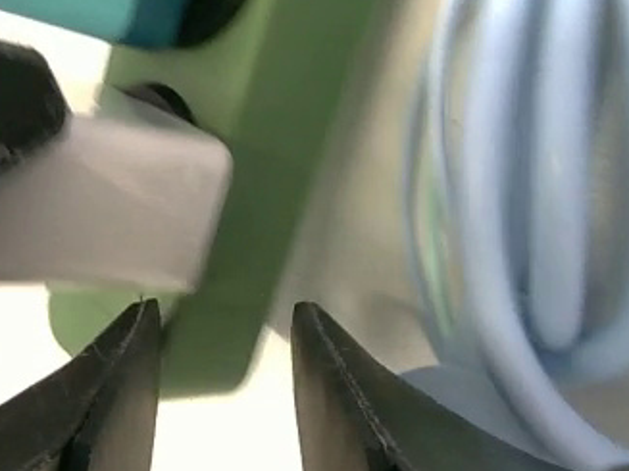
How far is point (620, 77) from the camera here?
0.133 meters

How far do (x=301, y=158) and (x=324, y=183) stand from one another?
3.6 cm

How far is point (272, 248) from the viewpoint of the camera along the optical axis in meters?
0.156

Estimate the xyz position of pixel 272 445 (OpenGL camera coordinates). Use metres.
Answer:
(-0.012, -0.057, -0.205)

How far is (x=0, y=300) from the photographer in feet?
1.085

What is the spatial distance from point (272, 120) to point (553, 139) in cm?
5.1

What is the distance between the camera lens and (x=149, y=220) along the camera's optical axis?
122 millimetres

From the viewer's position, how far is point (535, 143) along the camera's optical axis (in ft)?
0.400

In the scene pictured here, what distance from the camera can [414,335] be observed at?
0.560ft

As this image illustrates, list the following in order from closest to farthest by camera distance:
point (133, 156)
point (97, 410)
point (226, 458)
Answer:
point (97, 410) → point (133, 156) → point (226, 458)

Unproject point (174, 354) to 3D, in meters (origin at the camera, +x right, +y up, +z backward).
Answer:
(-0.028, -0.024, -0.148)

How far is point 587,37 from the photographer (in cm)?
12.6

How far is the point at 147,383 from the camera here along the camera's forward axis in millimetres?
127

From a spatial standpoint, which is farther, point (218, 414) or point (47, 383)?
point (218, 414)

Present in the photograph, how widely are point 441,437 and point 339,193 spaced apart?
0.106m

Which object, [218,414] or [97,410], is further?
[218,414]

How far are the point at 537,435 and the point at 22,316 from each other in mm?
254

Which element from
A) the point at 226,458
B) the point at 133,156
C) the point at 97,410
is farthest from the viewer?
the point at 226,458

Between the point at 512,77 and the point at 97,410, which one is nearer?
the point at 97,410

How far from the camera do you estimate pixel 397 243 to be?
0.569ft

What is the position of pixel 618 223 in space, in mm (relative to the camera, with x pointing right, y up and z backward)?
(50, 2, -131)

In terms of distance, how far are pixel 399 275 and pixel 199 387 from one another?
5.1 cm
